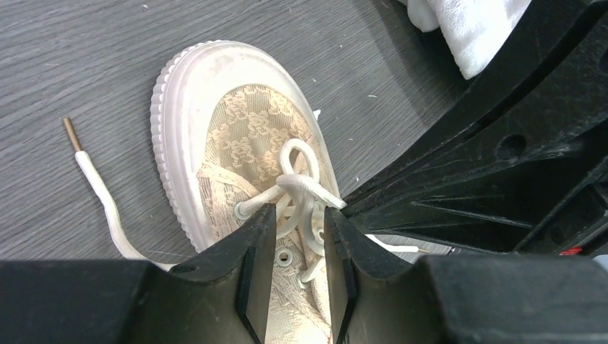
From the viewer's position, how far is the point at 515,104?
10.7 cm

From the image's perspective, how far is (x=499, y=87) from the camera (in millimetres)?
108

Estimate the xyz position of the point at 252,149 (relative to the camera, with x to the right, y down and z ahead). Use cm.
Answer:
(-2.9, -1.4, 17.4)

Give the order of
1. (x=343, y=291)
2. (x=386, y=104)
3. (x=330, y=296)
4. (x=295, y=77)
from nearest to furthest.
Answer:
1. (x=343, y=291)
2. (x=330, y=296)
3. (x=295, y=77)
4. (x=386, y=104)

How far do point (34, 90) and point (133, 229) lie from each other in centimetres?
8.4

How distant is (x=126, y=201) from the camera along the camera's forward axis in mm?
169

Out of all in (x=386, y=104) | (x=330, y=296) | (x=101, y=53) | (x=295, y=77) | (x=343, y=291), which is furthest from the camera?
(x=386, y=104)

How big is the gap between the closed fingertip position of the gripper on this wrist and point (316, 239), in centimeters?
1.7

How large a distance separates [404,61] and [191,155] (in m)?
0.238

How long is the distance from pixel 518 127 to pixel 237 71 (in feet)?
0.398

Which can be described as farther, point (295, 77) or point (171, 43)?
point (295, 77)

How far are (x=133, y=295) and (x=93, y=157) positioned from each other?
0.533 feet

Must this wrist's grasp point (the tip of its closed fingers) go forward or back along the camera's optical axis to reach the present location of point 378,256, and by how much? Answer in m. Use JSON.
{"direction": "back", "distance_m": 0.065}

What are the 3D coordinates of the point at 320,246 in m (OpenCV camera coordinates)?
(0.008, 0.036, 0.154)

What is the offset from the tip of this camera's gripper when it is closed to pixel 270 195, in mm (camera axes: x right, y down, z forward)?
(-14, -7, 5)

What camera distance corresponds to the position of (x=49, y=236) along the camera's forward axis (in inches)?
5.94

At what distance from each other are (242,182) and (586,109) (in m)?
0.131

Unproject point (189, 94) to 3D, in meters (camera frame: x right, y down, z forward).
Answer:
(-0.053, -0.037, 0.145)

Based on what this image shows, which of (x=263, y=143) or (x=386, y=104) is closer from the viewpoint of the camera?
(x=263, y=143)

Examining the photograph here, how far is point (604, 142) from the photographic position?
92 mm

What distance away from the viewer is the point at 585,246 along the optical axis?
0.119m

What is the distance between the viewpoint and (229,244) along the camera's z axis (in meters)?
0.094

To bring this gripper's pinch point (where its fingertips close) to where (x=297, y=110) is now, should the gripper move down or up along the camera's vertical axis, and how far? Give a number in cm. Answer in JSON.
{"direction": "up", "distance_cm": 5.4}

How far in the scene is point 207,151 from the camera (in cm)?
14.7

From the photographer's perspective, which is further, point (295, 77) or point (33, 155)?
point (295, 77)

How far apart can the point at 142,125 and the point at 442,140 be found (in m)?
0.157

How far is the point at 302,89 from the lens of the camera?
0.773 feet
